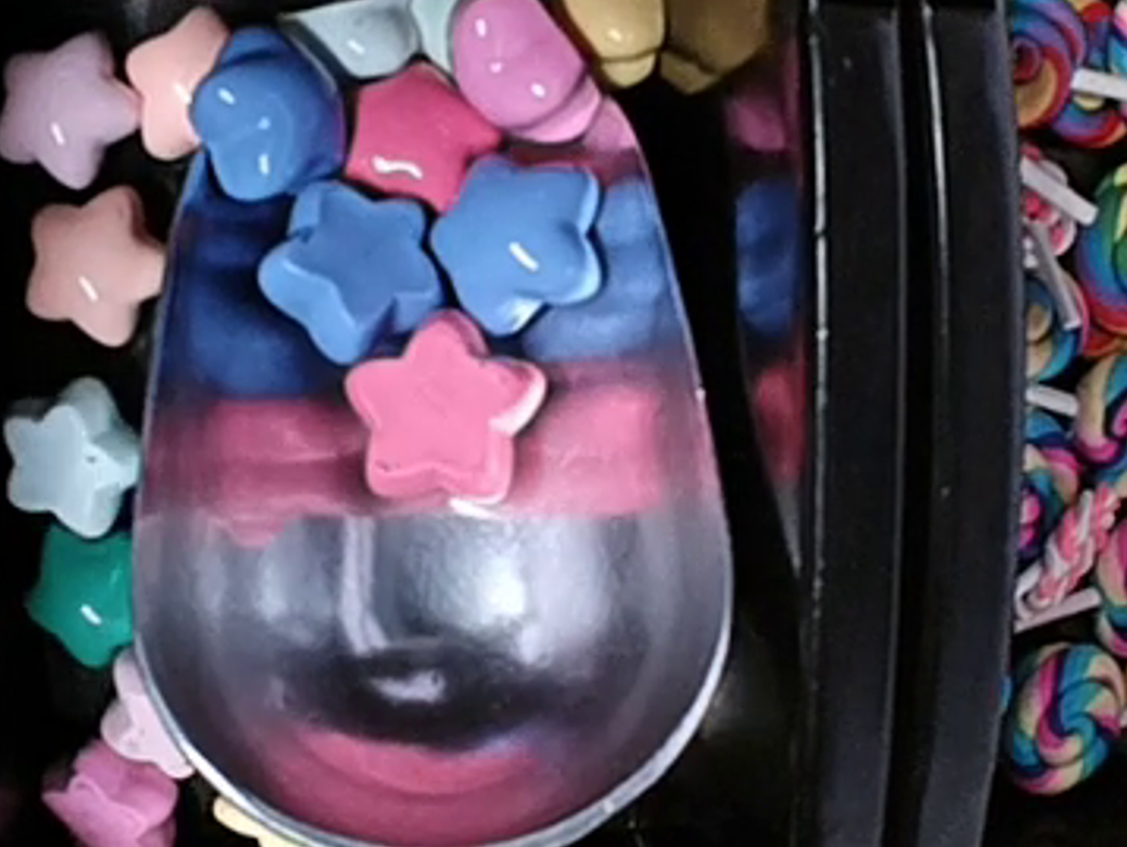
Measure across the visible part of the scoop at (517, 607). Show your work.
True size ≈ 5.7 cm
Edge pixels: (144, 662), (732, 576)
Size in pixels = √((732 - 144)² + (662 - 576)²) = 594 px
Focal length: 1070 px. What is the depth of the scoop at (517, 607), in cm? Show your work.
Depth = focal length · true size / size in pixels = 1070 · 5.7 / 594 = 10.3 cm
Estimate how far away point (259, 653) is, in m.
0.10
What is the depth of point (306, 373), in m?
0.13
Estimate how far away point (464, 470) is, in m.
0.12
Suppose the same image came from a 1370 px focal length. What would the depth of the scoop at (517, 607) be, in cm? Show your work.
Depth = focal length · true size / size in pixels = 1370 · 5.7 / 594 = 13.1 cm
